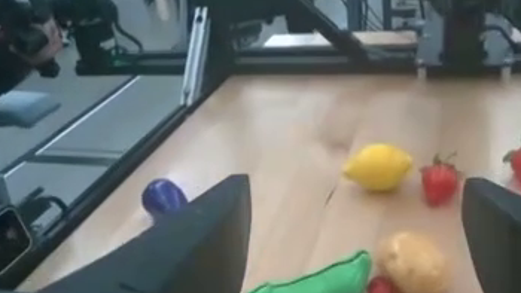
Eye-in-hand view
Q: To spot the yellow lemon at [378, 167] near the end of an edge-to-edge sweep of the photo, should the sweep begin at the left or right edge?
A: Left
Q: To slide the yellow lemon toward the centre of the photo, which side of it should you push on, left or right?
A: Right
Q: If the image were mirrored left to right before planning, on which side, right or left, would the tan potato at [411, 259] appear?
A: Left
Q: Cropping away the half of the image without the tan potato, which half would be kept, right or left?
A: Right
